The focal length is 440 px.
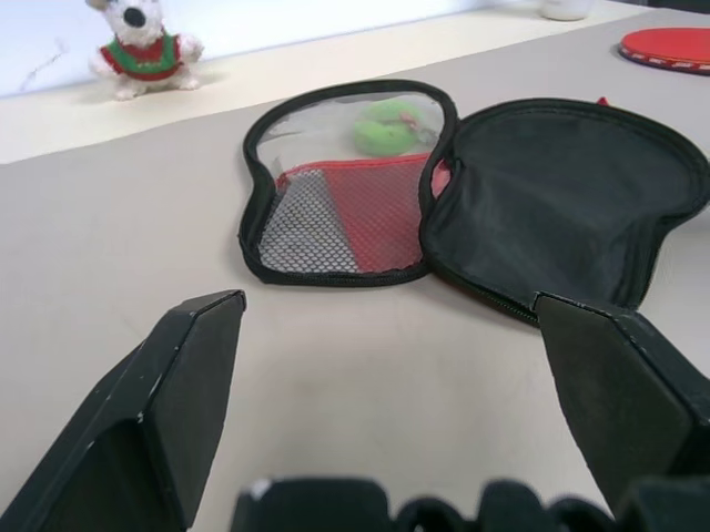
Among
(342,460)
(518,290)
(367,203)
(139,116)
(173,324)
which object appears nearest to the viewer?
(173,324)

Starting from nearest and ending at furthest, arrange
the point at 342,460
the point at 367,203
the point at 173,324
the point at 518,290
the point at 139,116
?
the point at 173,324 < the point at 342,460 < the point at 518,290 < the point at 367,203 < the point at 139,116

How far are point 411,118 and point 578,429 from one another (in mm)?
320

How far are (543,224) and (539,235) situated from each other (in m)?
0.011

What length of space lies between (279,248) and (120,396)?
0.202 m

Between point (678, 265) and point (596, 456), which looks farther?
point (678, 265)

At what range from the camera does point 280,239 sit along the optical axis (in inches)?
10.48

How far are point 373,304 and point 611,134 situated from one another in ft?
0.839

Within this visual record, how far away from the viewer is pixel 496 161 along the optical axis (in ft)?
1.026

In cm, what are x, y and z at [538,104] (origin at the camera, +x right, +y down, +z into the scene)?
(15.9, -14.4, 37.6)

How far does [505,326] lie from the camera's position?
21.0cm

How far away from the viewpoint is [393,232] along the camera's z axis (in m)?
0.266

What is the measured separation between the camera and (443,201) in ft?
0.887

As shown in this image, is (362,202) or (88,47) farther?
(88,47)

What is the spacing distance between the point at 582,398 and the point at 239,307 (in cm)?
7.4

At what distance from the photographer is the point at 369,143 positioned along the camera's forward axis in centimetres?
34.3

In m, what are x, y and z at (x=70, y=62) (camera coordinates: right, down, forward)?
(-0.342, -0.252, 0.522)

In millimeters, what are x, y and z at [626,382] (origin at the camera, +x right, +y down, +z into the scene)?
(44, 18, 70)

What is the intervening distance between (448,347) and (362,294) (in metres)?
0.055

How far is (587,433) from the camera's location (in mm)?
81

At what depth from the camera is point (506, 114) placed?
1.201 ft

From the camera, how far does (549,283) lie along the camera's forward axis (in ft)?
0.729

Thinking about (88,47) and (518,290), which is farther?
(88,47)
